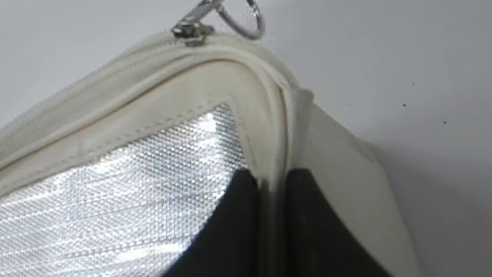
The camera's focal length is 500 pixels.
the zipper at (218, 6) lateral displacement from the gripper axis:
0.03 metres left
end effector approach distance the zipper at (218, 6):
0.20 metres
